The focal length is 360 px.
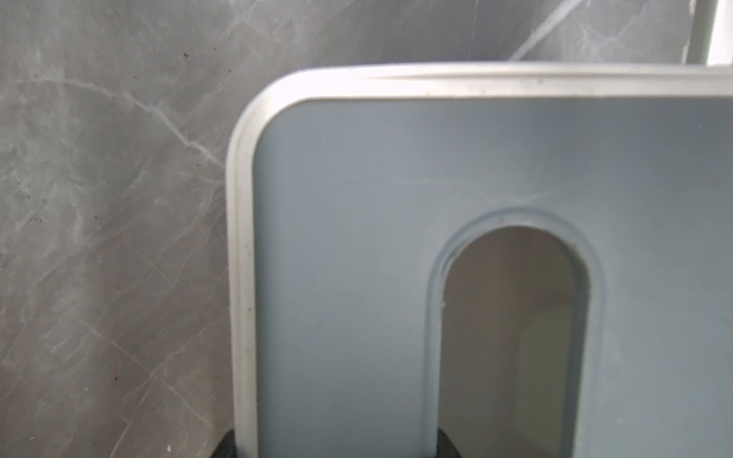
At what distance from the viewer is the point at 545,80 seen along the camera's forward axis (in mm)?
79

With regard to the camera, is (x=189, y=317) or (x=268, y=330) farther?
(x=189, y=317)

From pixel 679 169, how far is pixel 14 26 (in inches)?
8.83

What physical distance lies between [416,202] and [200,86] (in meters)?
0.109

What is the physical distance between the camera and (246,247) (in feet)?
0.247

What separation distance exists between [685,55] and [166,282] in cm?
21.5

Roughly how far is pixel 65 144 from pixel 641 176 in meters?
0.195

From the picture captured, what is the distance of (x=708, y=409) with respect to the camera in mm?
86

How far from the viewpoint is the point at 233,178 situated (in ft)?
0.248

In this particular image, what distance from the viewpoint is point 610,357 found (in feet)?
0.276

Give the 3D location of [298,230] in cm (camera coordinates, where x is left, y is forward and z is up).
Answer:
(1.5, 7.6, 0.0)

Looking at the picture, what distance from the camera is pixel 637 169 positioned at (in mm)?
82

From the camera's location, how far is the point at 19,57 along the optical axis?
0.451ft

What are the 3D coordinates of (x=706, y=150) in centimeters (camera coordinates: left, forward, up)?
(-7.1, 8.2, 1.5)

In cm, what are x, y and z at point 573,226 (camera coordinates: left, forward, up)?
(-4.4, 8.1, 0.0)

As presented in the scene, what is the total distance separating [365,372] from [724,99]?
92 millimetres

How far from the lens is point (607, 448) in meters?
0.085

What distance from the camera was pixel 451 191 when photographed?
0.258 ft

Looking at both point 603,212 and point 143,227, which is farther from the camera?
point 143,227

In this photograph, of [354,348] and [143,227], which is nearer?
[354,348]

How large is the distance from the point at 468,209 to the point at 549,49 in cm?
9.4
